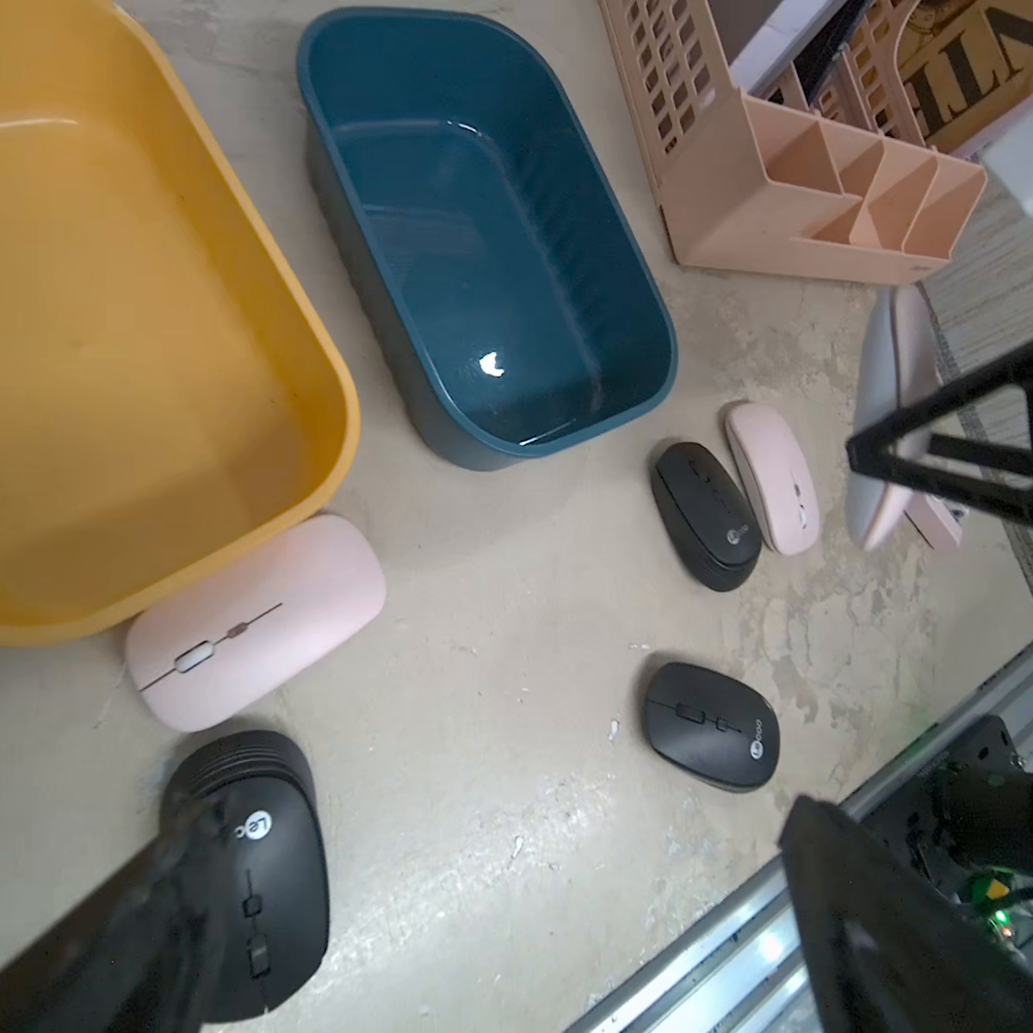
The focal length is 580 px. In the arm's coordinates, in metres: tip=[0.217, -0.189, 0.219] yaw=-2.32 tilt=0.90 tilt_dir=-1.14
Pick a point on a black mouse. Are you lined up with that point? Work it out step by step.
Black mouse: at (712, 722)
Going straight down, the gripper lands at: (333, 759)
Error right in the image ≈ 0.207 m
Error up in the image ≈ 0.015 m
Image right, in the arm's axes = (cos(yaw), sin(yaw)) = (cos(-2.32), sin(-2.32)) = (-0.681, -0.732)
Image up, in the arm's axes = (-sin(yaw), cos(yaw)) = (0.732, -0.681)
Move = error right × image right + error up × image up = 0.207 × (-0.681, -0.732) + 0.015 × (0.732, -0.681) = (-0.130, -0.162) m
Target = tip + move = (0.217, -0.189) + (-0.130, -0.162) = (0.087, -0.351) m
Length of the move = √((-0.130)² + (-0.162)²) = 0.208 m
Lined up (within 0.02 m)? 0.208 ≥ 0.02, so no
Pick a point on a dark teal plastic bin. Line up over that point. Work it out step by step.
Dark teal plastic bin: at (499, 274)
Going straight down, the gripper lands at: (333, 759)
Error right in the image ≈ 0.073 m
Error up in the image ≈ 0.273 m
Image right, in the arm's axes = (cos(yaw), sin(yaw)) = (cos(-2.32), sin(-2.32)) = (-0.681, -0.732)
Image up, in the arm's axes = (-sin(yaw), cos(yaw)) = (0.732, -0.681)
Move = error right × image right + error up × image up = 0.073 × (-0.681, -0.732) + 0.273 × (0.732, -0.681) = (0.150, -0.239) m
Target = tip + move = (0.217, -0.189) + (0.150, -0.239) = (0.367, -0.428) m
Length of the move = √(0.150² + (-0.239)²) = 0.282 m
Already lined up (within 0.02 m)? 0.282 ≥ 0.02, so no
